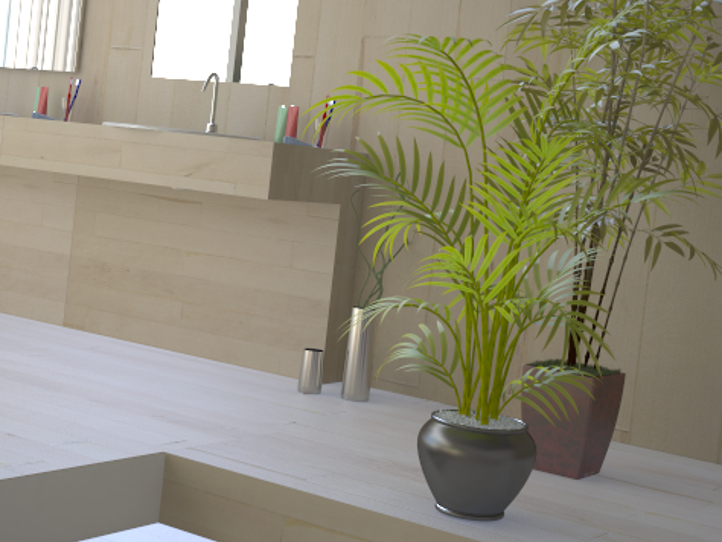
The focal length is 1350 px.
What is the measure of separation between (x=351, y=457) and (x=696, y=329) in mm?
1149

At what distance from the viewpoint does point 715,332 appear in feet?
12.8

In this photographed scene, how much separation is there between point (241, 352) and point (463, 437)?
190cm

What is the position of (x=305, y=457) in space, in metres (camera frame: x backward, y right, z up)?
(-3.35, -0.14, -0.46)

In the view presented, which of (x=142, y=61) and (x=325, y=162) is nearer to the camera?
(x=325, y=162)

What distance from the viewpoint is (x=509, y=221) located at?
120 inches

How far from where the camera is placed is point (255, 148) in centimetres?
411

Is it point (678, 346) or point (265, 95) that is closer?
point (678, 346)

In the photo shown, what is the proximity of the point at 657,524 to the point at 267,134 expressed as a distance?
220 cm

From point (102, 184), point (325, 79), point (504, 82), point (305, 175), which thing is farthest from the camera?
point (102, 184)

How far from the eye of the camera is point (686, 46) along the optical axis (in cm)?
393

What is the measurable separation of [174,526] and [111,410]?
1.78 ft

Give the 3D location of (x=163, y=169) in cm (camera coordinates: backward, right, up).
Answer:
(-432, -64, 33)

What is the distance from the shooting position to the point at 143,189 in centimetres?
489

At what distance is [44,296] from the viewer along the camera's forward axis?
517 cm

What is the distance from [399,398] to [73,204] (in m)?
1.55

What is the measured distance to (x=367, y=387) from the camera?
167 inches

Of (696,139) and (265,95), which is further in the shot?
(265,95)

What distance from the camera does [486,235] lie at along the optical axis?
8.81 ft

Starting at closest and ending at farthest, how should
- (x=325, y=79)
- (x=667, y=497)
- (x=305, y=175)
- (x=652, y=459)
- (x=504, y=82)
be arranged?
1. (x=504, y=82)
2. (x=667, y=497)
3. (x=652, y=459)
4. (x=305, y=175)
5. (x=325, y=79)

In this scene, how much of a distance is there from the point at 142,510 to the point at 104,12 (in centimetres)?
258

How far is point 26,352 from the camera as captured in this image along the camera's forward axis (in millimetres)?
4434

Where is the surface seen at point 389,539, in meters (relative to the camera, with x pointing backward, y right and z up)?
(-2.89, 0.06, -0.57)
